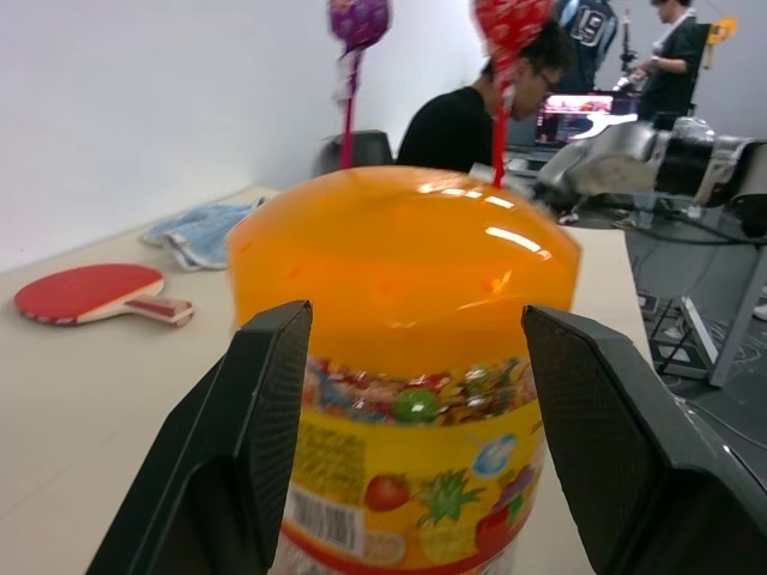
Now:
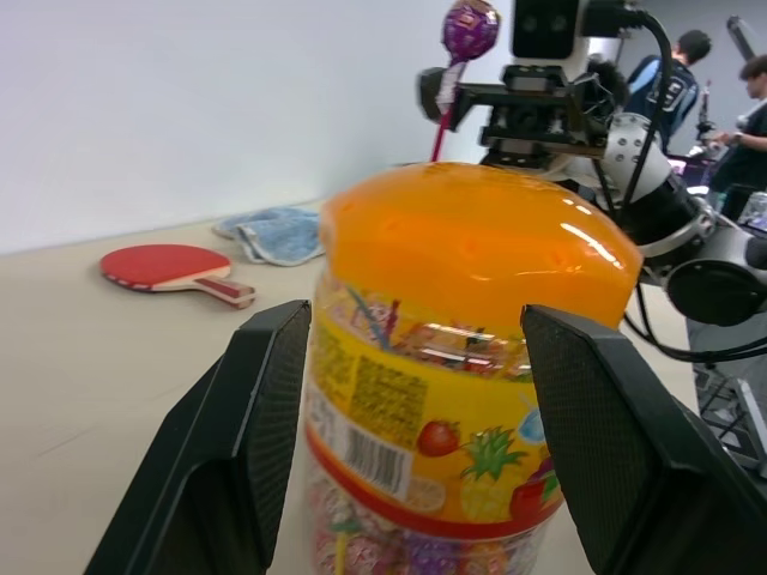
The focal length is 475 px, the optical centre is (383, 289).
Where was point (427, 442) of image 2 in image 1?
[375, 498]
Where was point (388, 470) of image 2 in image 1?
[340, 528]
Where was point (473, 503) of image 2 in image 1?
[436, 547]
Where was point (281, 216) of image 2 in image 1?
[210, 215]
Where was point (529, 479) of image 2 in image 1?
[491, 510]
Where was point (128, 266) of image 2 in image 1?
[48, 299]
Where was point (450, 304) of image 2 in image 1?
[374, 356]
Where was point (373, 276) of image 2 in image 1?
hidden
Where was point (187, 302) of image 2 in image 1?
[119, 329]
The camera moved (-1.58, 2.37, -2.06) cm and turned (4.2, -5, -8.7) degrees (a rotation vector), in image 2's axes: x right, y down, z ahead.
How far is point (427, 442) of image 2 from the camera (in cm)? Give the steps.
In image 1: (375, 498)
Lens distortion: small
With the camera's turn undone = (375, 498) rotated by (-4.2, 5, 8.7) degrees = (381, 540)
Disparity in y = 540 - 442 = 98 px
Pixels from centre = 540 - 289 = 251 px
Depth = (focal length * move down - pixels from centre * move ahead) / disparity = (475 * 2.37 - 251 * (-2.06)) / 98 = (1125.75 - (-517.06)) / 98 = 1642.81 / 98 = 16.8 cm
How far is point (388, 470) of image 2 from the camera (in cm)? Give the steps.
In image 1: (340, 528)
Lens distortion: small
With the camera's turn undone = (340, 528) rotated by (-4.2, 5, 8.7) degrees = (341, 565)
Disparity in y = 565 - 470 = 95 px
Pixels from centre = 565 - 289 = 276 px
Depth = (focal length * move down - pixels from centre * move ahead) / disparity = (475 * 2.37 - 276 * (-2.06)) / 95 = (1125.75 - (-568.56)) / 95 = 1694.31 / 95 = 17.8 cm
